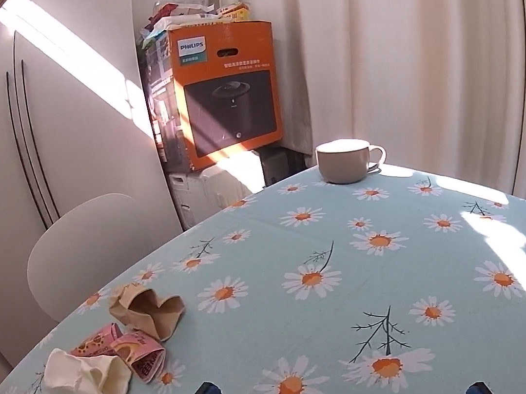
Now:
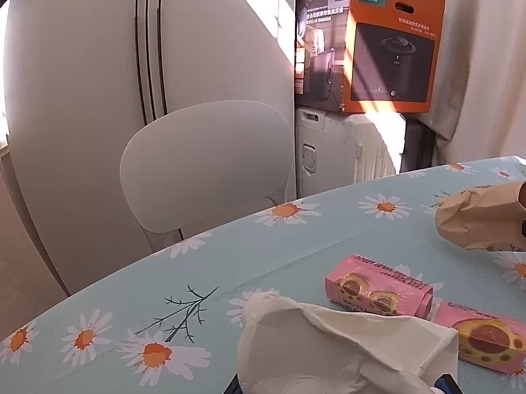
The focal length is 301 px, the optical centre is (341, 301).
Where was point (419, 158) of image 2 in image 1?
hidden
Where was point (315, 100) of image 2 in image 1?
[175, 165]
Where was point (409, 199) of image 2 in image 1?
[169, 260]
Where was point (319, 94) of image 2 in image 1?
[176, 159]
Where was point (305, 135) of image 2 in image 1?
[179, 197]
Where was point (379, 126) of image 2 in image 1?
[232, 170]
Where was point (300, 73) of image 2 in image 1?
[160, 143]
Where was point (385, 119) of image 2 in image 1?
[238, 161]
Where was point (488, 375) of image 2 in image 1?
[147, 389]
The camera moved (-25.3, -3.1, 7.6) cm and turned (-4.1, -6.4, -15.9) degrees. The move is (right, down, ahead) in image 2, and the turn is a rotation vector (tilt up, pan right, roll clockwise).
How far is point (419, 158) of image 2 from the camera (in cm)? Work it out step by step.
In image 1: hidden, so can't triangulate
Depth by eye: about 120.2 cm
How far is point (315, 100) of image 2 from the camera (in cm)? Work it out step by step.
In image 1: (175, 165)
Lens distortion: too large to triangulate
Depth by eye: about 83.9 cm
